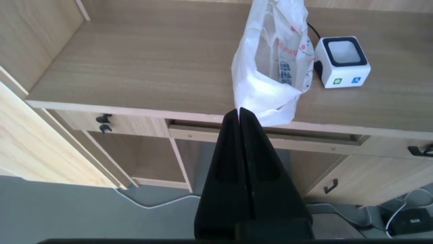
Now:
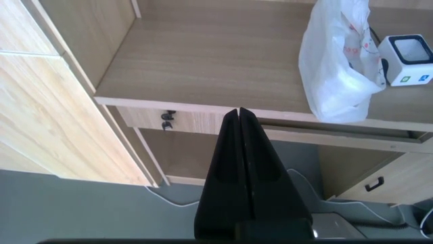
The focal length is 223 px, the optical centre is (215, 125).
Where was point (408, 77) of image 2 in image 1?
[340, 79]
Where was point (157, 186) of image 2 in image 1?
[125, 188]
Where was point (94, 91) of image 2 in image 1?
[27, 95]
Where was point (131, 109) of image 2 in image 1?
[70, 112]
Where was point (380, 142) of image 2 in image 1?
[320, 144]
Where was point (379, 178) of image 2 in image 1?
[334, 180]
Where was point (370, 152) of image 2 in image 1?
[325, 154]
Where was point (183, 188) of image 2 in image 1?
[151, 189]
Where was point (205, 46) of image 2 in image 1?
[147, 49]
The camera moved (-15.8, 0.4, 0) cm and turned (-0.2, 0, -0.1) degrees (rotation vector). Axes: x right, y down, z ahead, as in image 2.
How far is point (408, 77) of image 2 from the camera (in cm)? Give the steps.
Same point in image 1: (340, 79)
Lens distortion: small
Without the rotation = (340, 79) rotated by (0.2, 0, 0.1) degrees = (340, 78)
Shift in x = 340 − 408 = -68 px
Pixels from centre = 340 − 215 = 125 px
Depth = (focal length × move right − pixels from centre × move ahead) / shift = (223 × (-15.8) − 125 × 0) / (-68) = (-3523.4 − 0) / (-68) = -3523.4 / (-68) = 51.8 cm
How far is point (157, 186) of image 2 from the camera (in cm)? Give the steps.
Same point in image 1: (125, 188)
Lens distortion: small
Without the rotation = (125, 188) rotated by (0.2, 0, 0.1) degrees = (125, 187)
Shift in x = 125 − 157 = -32 px
Pixels from centre = 125 − 215 = -90 px
Depth = (focal length × move right − pixels from centre × move ahead) / shift = (223 × (-15.8) − (-90) × 0) / (-32) = (-3523.4 − 0) / (-32) = -3523.4 / (-32) = 110.1 cm
